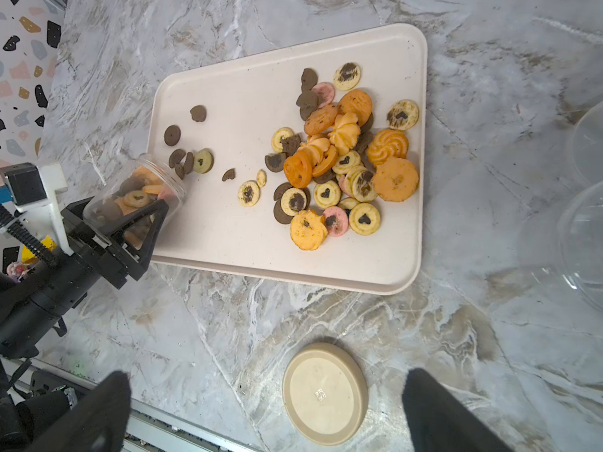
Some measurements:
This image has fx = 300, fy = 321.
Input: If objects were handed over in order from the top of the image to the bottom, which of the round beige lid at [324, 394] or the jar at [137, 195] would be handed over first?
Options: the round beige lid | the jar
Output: the jar
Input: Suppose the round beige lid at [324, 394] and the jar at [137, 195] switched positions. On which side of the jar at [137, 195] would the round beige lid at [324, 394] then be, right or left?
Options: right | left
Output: left
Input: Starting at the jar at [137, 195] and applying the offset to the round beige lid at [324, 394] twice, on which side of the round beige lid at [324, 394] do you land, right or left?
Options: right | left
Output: right
